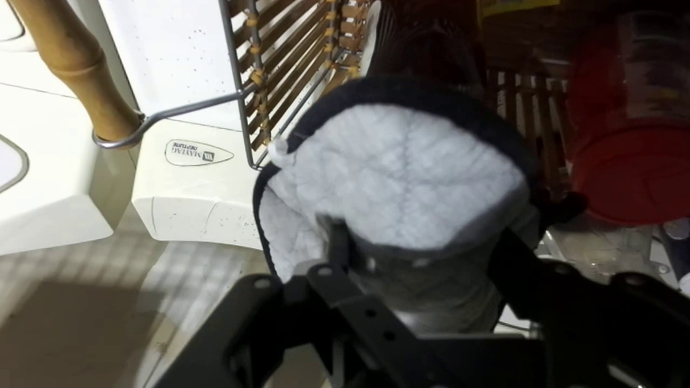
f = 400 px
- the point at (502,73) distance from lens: 30.7 centimeters
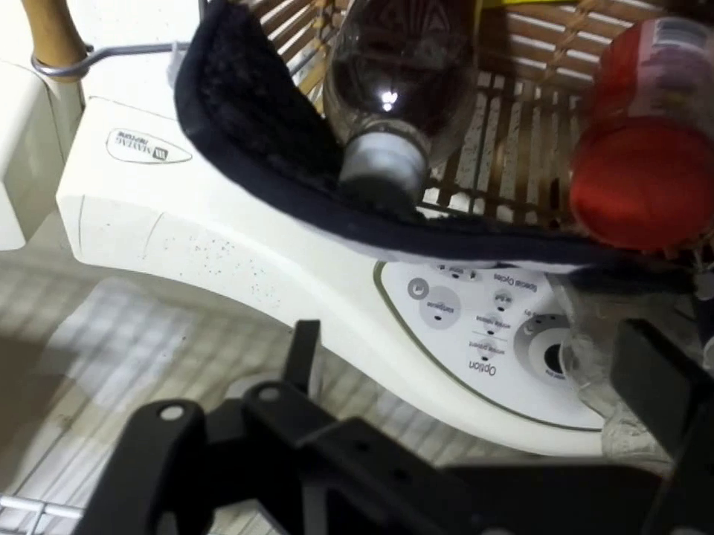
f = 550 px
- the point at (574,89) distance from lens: 35.5 centimeters
